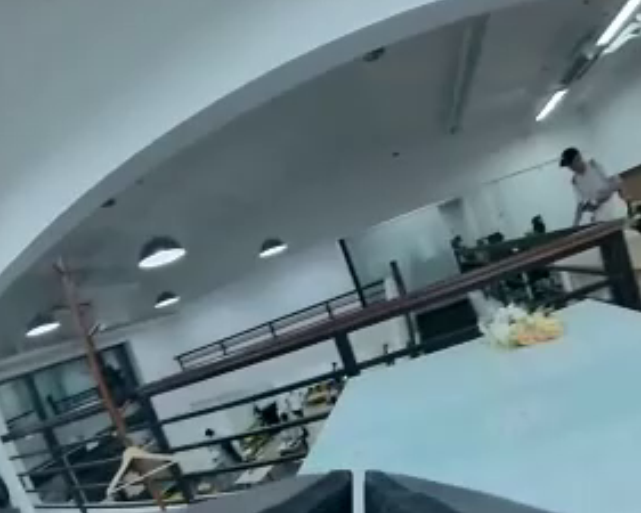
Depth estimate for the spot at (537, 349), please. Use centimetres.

85.0 centimetres

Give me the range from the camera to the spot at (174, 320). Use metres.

8.427 metres

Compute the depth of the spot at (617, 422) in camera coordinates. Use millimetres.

407 millimetres

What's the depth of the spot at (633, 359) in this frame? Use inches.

21.9 inches

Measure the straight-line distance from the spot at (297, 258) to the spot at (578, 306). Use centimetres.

681.6 centimetres

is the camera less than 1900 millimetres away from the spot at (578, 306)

Yes

